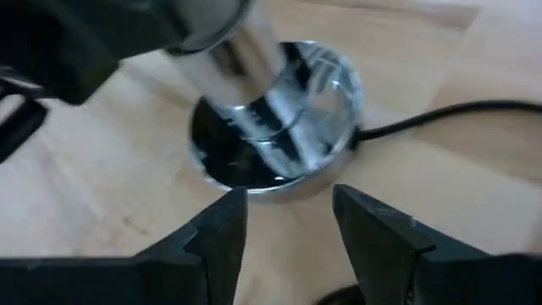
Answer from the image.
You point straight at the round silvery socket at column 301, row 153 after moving 0.004m to the right and 0.008m up.
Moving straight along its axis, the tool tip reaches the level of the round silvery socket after 0.030m.
